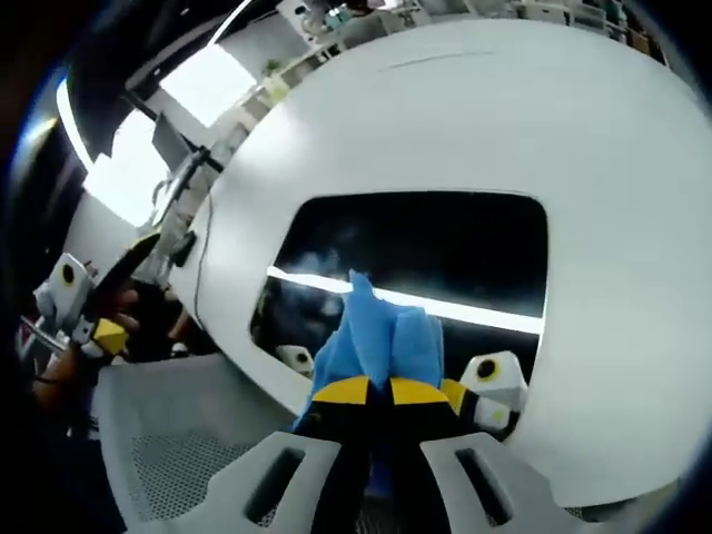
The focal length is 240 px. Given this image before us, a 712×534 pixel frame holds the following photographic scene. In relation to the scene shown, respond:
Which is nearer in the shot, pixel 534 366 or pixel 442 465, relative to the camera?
pixel 442 465

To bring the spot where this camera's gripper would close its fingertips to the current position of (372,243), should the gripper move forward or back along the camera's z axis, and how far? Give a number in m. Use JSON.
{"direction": "forward", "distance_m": 0.047}

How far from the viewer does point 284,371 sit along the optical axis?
0.560 ft

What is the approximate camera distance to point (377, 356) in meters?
0.106

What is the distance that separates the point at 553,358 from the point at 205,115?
4438 mm

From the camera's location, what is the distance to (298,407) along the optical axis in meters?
0.152

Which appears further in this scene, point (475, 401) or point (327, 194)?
point (327, 194)

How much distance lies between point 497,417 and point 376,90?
447 millimetres

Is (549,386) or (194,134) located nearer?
(549,386)

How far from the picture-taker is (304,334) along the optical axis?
17.1cm

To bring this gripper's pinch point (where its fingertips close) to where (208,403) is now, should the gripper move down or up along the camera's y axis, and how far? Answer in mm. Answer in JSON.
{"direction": "down", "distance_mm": 68}

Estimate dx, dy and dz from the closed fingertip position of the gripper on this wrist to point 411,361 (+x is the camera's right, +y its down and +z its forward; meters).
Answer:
(0.010, -0.013, -0.021)

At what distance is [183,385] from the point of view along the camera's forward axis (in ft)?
0.505

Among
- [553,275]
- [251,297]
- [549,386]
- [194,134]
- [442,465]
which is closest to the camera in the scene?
[442,465]

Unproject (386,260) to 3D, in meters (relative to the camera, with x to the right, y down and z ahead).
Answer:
(0.013, -0.008, 0.162)

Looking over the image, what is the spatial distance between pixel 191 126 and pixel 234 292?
13.540ft

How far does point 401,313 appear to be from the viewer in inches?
4.69

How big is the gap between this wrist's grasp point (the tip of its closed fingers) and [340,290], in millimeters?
67

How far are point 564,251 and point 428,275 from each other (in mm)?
92

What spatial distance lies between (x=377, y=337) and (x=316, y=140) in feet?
1.041

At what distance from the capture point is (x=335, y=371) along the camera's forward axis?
11.1 centimetres

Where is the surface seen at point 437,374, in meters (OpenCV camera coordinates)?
(0.035, 0.051, 0.107)

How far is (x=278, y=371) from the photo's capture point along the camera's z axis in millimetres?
173

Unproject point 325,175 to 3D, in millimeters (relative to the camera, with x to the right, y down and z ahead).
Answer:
(-49, -112, 252)

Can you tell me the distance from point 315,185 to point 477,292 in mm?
210

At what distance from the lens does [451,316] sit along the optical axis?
0.126 meters

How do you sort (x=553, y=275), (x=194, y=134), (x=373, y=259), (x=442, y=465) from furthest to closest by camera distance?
(x=194, y=134), (x=373, y=259), (x=553, y=275), (x=442, y=465)
